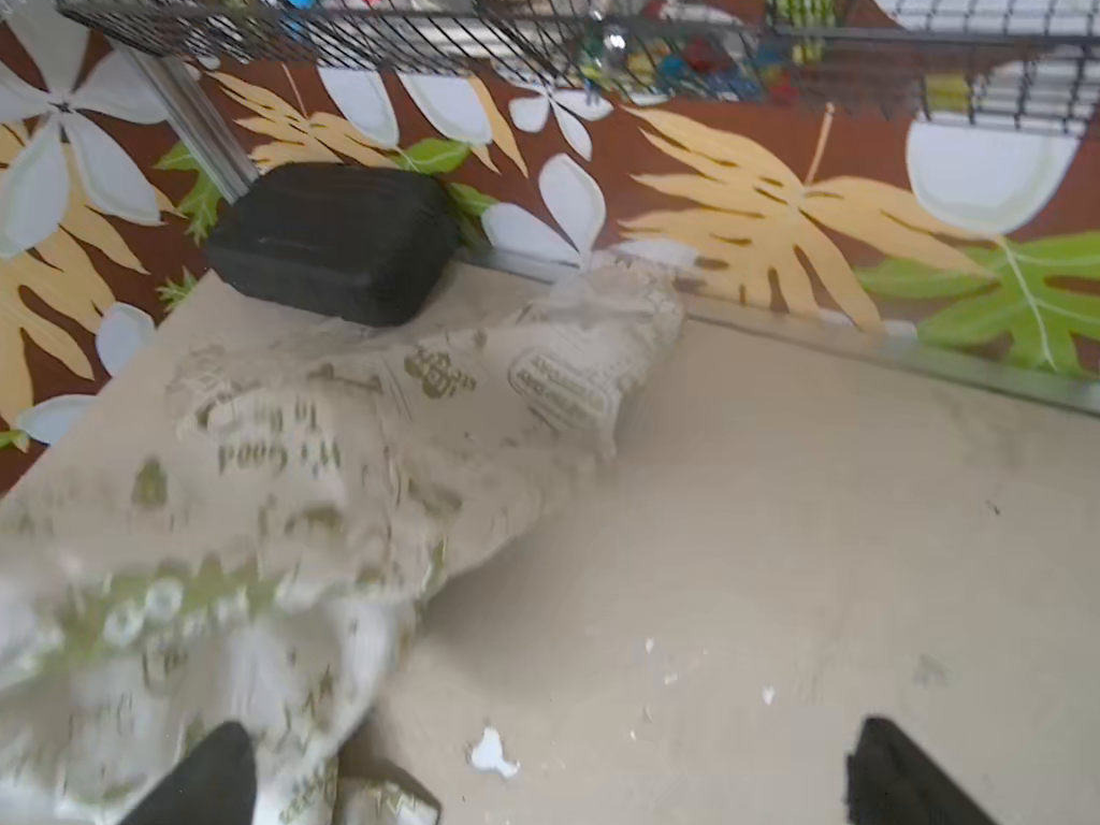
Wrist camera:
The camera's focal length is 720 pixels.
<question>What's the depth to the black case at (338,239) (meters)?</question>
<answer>0.661</answer>
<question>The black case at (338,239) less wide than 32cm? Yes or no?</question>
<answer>yes</answer>
